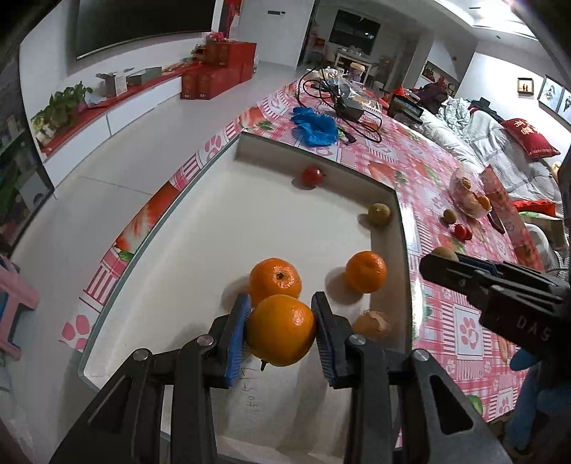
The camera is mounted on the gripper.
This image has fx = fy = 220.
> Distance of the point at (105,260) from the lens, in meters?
That's 0.127 meters.
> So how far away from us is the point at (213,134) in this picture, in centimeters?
Close to 130.4 centimeters.
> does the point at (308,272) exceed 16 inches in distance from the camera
No.
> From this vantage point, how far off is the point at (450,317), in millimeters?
About 191 millimeters.
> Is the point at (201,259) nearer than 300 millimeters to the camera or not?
Yes.
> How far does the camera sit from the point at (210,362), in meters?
Looks like 0.068 meters.
